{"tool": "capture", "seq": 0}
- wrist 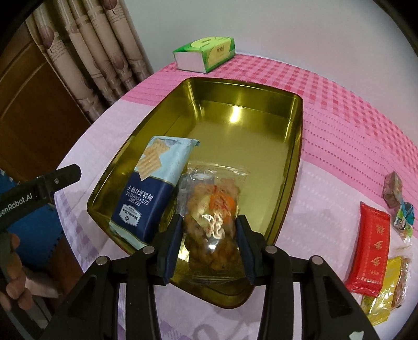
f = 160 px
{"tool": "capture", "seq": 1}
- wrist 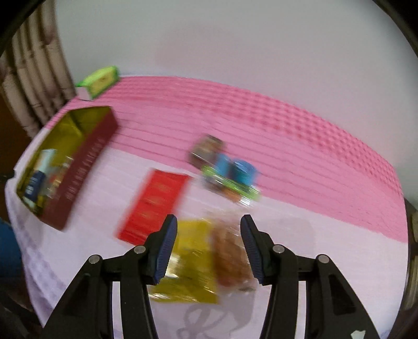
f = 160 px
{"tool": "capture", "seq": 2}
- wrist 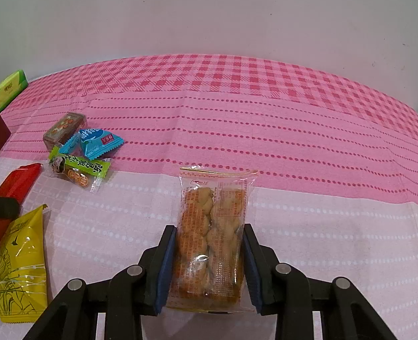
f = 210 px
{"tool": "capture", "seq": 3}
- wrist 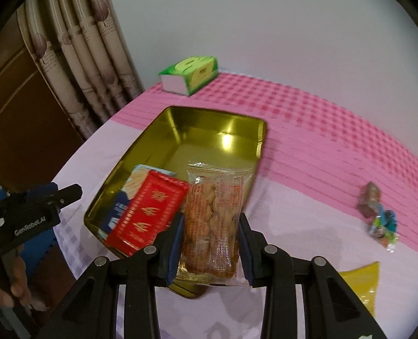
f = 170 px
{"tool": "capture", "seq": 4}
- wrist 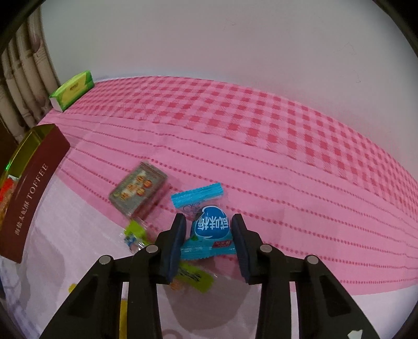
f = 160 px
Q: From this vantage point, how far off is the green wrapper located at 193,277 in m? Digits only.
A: 0.096
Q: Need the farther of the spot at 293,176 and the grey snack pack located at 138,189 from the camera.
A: spot at 293,176
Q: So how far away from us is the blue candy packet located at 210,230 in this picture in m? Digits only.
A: 0.102
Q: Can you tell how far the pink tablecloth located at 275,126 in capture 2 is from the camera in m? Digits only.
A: 0.194
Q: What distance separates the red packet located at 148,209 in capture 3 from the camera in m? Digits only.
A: 0.169
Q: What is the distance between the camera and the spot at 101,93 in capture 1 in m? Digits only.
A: 0.372
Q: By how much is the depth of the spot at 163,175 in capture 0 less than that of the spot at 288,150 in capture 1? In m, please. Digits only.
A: 0.106
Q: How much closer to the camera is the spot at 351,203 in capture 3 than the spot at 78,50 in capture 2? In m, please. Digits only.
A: 0.170
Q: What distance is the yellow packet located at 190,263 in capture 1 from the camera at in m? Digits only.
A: 0.144
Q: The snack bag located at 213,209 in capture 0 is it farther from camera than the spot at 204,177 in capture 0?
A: no
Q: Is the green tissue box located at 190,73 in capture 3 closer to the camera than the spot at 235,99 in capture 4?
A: no
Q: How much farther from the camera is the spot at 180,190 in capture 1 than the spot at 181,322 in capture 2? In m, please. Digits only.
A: 0.104
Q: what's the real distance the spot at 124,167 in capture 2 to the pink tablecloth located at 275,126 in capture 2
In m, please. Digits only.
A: 0.148
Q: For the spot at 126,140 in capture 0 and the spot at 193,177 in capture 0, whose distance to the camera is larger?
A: spot at 126,140 in capture 0
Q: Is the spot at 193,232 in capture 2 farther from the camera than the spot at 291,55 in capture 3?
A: no
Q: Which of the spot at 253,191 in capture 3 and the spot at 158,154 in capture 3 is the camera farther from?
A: spot at 158,154 in capture 3
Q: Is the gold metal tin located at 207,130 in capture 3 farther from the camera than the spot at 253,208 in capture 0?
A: yes
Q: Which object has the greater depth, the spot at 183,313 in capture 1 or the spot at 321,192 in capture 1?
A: spot at 321,192 in capture 1
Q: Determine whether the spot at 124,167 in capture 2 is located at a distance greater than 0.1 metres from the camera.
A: yes
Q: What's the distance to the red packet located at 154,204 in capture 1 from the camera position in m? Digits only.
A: 0.178
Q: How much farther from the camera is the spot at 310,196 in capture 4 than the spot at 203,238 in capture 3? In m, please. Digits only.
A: 0.034
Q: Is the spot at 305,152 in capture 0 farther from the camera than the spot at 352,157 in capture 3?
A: no
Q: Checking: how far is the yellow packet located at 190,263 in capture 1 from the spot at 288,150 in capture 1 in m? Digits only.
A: 0.232
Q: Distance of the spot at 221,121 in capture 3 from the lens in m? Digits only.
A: 0.262
